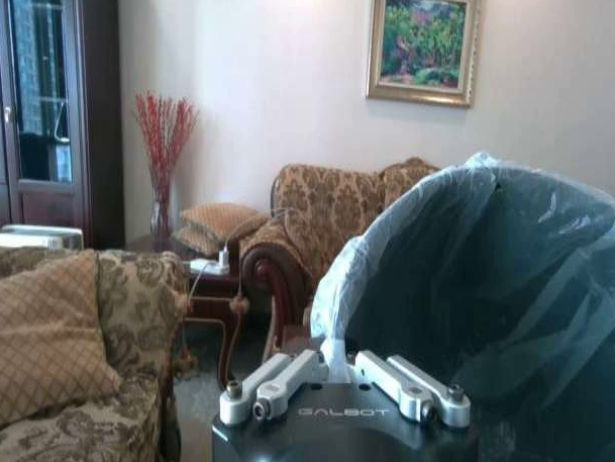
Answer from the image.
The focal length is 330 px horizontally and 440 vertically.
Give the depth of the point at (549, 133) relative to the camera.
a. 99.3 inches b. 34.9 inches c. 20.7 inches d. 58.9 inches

a

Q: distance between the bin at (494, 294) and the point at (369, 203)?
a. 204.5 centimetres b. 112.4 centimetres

a

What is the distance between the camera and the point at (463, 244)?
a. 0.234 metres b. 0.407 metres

a

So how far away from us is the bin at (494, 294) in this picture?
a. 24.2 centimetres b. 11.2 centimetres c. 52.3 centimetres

a

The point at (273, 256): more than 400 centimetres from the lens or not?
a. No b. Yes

a

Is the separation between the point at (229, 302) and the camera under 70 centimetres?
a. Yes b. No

b

